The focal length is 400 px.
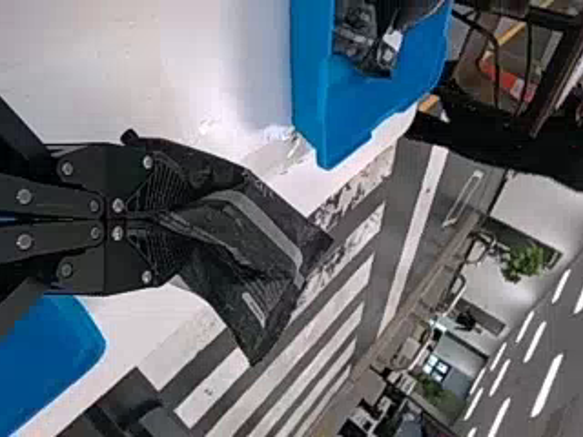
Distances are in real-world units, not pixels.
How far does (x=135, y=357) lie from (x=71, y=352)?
19.8 centimetres

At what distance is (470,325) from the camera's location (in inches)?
336.31

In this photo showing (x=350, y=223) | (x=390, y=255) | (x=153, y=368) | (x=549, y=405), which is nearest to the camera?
(x=153, y=368)

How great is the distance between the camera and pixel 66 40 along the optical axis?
285mm

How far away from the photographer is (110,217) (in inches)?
6.29

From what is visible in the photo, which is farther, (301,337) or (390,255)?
(390,255)

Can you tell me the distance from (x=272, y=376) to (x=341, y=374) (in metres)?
2.800

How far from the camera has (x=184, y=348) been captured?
2.127 metres

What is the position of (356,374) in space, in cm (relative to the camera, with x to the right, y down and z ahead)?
(113.5, 271.8, 682.7)

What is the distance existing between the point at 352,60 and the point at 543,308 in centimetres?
918.0

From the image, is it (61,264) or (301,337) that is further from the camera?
(301,337)

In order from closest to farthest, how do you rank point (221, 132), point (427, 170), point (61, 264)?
1. point (61, 264)
2. point (221, 132)
3. point (427, 170)

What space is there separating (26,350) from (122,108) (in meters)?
0.220

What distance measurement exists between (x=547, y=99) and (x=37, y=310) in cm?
134.6

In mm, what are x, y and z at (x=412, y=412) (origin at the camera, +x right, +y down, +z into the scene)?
(2742, 4390, 8734)

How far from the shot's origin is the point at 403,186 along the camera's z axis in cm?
364.6

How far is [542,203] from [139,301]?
9.173 m

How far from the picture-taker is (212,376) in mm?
2545

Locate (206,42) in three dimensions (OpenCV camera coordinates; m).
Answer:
(-0.078, -0.164, 0.373)

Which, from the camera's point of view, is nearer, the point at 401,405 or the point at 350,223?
the point at 350,223

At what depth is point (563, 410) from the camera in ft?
15.810

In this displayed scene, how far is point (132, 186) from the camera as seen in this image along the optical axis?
6.55 inches

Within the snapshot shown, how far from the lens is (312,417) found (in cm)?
578.1
